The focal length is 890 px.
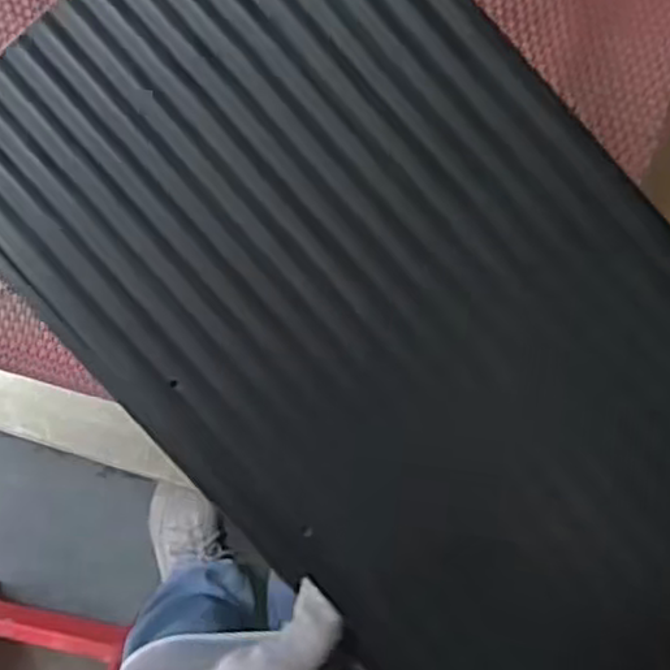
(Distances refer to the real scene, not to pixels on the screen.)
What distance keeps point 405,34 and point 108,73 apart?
142mm

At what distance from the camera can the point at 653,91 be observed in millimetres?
560

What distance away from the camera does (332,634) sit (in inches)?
18.67

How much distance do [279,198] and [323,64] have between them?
67 millimetres

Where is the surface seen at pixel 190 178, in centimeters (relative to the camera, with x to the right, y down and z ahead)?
(-7.1, -7.5, 42.7)

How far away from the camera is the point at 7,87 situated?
0.41 meters

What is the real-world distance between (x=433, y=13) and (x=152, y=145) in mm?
146

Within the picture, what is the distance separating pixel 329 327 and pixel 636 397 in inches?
5.95

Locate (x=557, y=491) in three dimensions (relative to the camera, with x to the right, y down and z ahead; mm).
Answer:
(105, 77, 451)

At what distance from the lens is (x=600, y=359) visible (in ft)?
1.48

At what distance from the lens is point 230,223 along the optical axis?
430 millimetres

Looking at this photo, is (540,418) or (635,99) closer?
(540,418)

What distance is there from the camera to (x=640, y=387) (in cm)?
45.6

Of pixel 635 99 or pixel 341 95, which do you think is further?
pixel 635 99

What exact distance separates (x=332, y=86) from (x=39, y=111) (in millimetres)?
141

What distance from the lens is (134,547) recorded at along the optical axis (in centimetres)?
125.6

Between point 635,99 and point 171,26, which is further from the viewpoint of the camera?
point 635,99

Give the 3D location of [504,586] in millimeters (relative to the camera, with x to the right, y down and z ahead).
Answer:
(80, 123, 445)

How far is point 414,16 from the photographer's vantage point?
0.44m

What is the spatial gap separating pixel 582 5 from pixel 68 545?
3.346ft

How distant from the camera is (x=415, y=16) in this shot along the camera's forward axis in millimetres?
441
